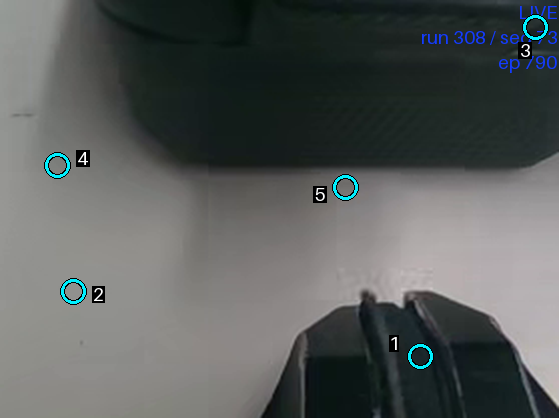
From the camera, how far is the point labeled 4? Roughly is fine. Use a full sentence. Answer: The camera's distance to the point labeled 4 comes out to 12 centimetres.
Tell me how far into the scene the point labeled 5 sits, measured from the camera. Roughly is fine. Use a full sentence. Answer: The point labeled 5 is at a depth of 11 centimetres.
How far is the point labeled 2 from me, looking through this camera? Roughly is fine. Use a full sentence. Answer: The point labeled 2 is at a depth of 11 centimetres.
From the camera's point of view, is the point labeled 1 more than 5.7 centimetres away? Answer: Yes.
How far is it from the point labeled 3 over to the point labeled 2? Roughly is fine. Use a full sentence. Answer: Taking depth into account, the point labeled 3 and the point labeled 2 are 7 centimetres apart.
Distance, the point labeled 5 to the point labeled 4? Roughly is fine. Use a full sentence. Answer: The vector from the point labeled 5 to the point labeled 4 has a length of 4 centimetres.
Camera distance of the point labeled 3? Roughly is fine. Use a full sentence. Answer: In this image, the depth of the point labeled 3 is roughly 8 centimetres.
